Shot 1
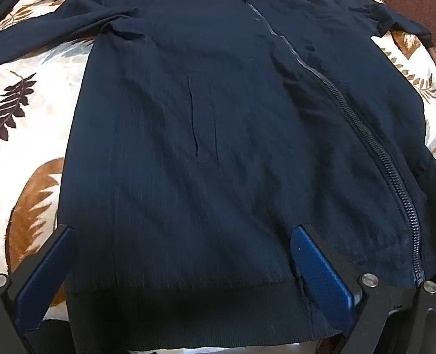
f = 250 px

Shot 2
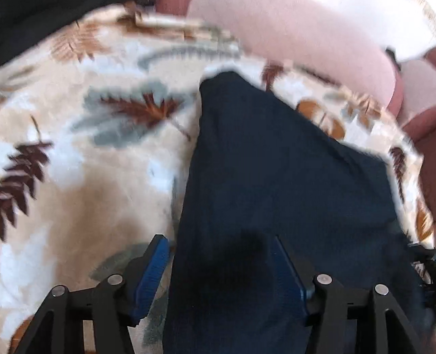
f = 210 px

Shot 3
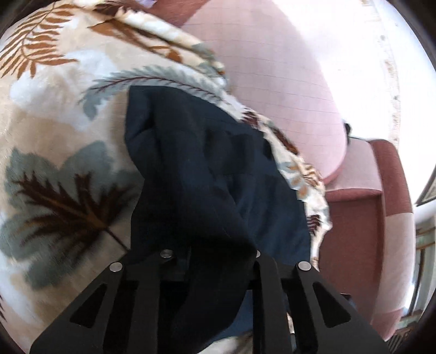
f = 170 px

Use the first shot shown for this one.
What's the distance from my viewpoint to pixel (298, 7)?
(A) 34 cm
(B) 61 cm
(A) 34 cm
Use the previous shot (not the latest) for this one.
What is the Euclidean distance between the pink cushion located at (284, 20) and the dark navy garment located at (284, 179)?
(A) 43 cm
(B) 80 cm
(A) 43 cm
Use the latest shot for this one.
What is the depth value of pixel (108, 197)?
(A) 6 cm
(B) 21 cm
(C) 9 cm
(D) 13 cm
(D) 13 cm
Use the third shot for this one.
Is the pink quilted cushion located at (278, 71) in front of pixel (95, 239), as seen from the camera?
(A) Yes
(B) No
(B) No
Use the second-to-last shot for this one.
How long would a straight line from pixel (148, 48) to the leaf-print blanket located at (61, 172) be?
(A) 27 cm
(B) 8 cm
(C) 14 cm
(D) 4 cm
(A) 27 cm
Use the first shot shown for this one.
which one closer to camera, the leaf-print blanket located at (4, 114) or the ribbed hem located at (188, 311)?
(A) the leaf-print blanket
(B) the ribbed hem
(B) the ribbed hem
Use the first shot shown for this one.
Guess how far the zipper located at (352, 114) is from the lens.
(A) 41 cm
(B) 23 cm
(B) 23 cm
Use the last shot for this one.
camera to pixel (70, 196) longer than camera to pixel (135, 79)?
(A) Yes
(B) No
(B) No
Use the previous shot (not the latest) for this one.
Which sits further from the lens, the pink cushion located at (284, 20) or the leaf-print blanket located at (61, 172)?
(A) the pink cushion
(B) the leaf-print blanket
(A) the pink cushion
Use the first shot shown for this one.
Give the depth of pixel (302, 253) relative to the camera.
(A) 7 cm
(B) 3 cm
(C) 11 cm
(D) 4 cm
(C) 11 cm
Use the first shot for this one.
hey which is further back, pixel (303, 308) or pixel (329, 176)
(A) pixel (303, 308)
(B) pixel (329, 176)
(B) pixel (329, 176)
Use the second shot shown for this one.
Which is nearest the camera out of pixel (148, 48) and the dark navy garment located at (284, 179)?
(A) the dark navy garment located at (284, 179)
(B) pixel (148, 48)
(A) the dark navy garment located at (284, 179)
